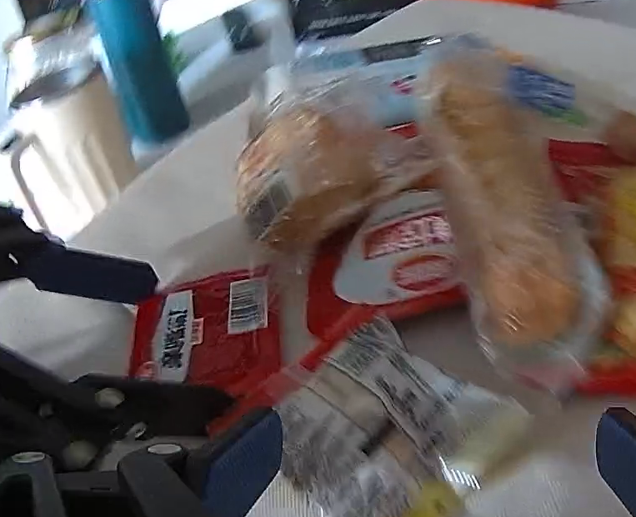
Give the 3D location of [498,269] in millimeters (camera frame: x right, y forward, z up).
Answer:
(55, 187, -3)

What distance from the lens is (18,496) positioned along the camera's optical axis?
81mm

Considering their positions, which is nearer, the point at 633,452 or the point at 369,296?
the point at 633,452

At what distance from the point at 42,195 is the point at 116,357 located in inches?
11.56

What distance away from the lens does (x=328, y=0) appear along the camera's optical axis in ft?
2.437

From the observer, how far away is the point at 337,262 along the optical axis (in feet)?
0.802

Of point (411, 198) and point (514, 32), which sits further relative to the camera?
point (514, 32)

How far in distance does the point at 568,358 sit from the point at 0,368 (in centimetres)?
16.4

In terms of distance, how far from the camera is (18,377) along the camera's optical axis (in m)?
0.154

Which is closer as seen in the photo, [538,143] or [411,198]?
[538,143]

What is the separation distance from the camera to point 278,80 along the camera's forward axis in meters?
0.375

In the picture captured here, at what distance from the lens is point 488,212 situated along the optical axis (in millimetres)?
204

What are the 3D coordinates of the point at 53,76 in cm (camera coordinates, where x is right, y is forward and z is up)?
(-24.1, 50.6, 15.9)

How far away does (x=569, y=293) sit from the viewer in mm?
172

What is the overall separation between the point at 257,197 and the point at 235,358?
0.069m

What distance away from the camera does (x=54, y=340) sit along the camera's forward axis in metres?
0.270

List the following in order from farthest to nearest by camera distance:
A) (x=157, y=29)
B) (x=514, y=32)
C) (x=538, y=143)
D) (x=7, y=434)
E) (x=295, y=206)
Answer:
1. (x=157, y=29)
2. (x=514, y=32)
3. (x=295, y=206)
4. (x=538, y=143)
5. (x=7, y=434)

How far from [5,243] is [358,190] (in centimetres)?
14.3

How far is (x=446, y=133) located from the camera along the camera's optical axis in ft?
0.771

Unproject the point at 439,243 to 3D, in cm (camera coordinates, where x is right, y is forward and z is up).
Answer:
(4.5, 23.1, 0.6)

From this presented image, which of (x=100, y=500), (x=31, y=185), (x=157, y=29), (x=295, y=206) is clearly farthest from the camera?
(x=157, y=29)

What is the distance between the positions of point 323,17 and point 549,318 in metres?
0.670

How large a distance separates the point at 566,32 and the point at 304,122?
227mm
